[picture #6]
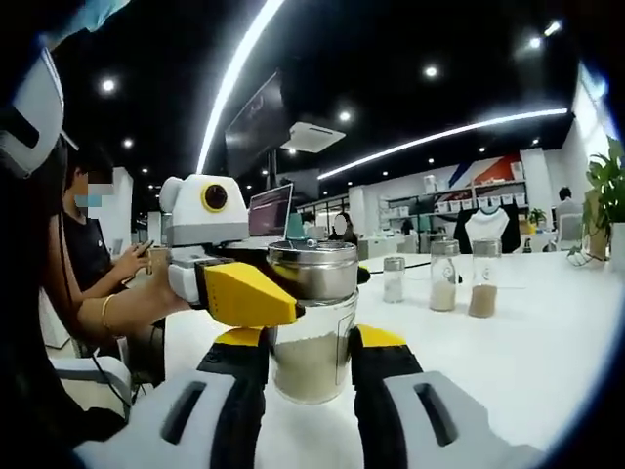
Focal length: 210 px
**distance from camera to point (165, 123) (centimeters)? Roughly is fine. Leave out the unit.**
241

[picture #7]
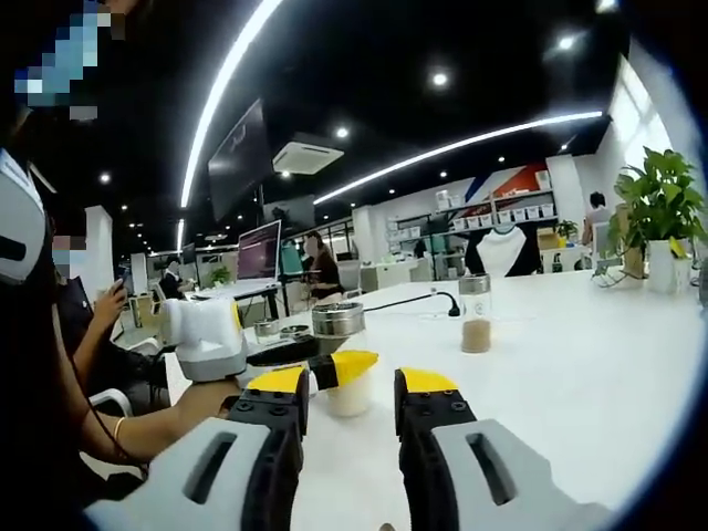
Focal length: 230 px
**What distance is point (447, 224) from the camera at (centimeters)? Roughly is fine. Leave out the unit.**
369

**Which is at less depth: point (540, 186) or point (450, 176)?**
point (540, 186)

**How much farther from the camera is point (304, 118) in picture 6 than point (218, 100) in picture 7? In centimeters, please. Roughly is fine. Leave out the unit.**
127

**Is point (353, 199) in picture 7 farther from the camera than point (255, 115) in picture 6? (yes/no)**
Yes

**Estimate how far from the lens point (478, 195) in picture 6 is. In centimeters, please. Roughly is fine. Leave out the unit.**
356

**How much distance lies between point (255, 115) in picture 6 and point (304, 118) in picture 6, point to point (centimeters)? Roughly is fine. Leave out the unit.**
230

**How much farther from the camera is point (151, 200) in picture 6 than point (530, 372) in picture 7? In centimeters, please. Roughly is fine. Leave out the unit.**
475

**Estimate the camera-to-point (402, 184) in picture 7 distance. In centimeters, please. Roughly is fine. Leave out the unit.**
558

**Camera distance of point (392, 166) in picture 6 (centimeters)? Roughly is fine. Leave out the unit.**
527

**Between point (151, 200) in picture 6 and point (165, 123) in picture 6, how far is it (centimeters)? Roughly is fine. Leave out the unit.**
368

